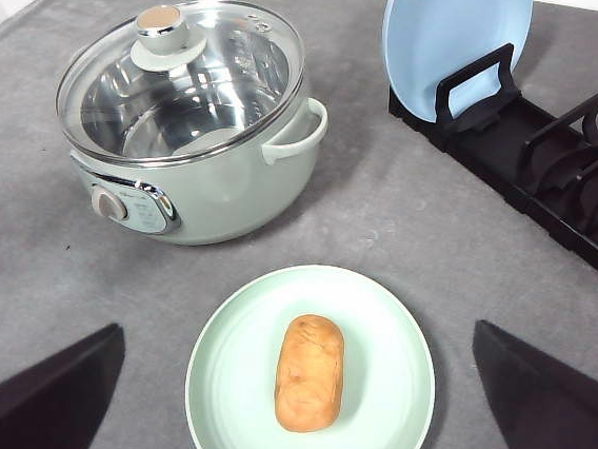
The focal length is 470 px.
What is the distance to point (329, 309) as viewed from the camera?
0.434 meters

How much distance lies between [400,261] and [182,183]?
219 mm

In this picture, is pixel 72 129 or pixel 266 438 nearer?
pixel 266 438

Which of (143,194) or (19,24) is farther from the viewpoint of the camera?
(19,24)

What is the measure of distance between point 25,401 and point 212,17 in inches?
19.69

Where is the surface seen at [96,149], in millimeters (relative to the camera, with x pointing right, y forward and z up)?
(-179, 422, 67)

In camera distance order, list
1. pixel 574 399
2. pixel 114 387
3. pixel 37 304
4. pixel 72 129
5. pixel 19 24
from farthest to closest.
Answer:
pixel 19 24, pixel 37 304, pixel 72 129, pixel 114 387, pixel 574 399

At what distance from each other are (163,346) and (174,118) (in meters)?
0.269

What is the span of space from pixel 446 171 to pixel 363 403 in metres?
0.271

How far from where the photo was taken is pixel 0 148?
2.090 feet

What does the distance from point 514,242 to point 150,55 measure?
381mm

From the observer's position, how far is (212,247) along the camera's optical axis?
50.1 centimetres

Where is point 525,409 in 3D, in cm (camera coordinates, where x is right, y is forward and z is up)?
(4.5, 9.5, -3.7)

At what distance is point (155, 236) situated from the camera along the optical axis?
1.527ft

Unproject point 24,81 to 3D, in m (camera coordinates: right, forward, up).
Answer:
(-0.415, 0.724, 0.216)

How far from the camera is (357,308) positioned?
0.428 m

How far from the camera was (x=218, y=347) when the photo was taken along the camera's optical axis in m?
0.419

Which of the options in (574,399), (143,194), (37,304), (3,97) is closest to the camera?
(574,399)

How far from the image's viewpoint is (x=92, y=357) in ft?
0.338

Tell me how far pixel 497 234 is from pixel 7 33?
846 millimetres

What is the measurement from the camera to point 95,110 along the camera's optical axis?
1.611 feet

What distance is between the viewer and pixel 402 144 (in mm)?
556

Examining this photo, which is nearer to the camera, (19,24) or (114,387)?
(114,387)
